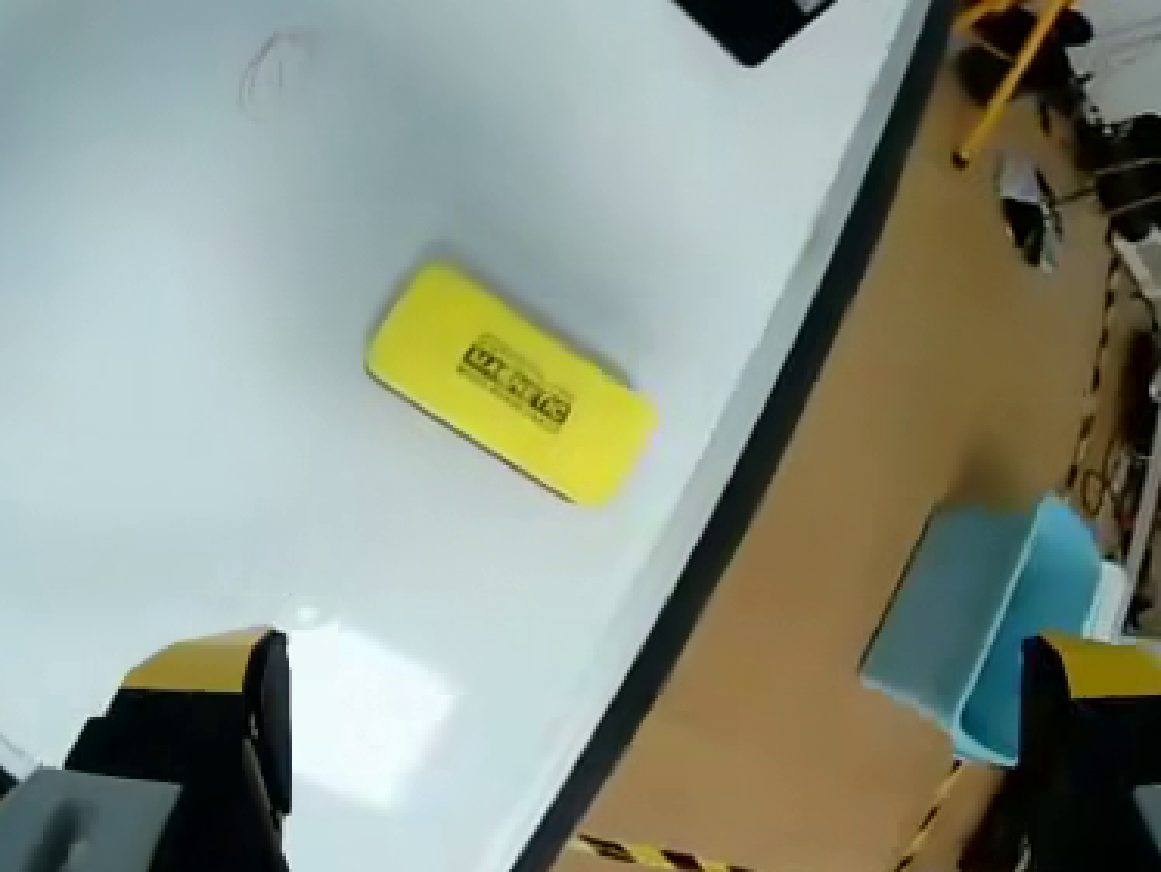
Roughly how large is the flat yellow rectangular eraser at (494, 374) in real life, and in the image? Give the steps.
Physical span ≈ 11.1 cm
Edges: (390, 307), (635, 464)
Apparent span = sqrt((635 - 390)^2 + (464 - 307)^2) = 291 px
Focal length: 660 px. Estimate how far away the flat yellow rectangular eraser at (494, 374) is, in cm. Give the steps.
Distance = focal length * physical span / apparent span = 660 * 11.1 / 291 = 25.2 cm
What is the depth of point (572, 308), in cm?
28.0
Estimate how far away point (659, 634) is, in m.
0.28
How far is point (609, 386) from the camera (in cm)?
25.5
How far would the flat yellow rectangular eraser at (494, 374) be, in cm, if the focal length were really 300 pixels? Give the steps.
Distance = focal length * physical span / apparent span = 300 * 11.1 / 291 = 11.4 cm
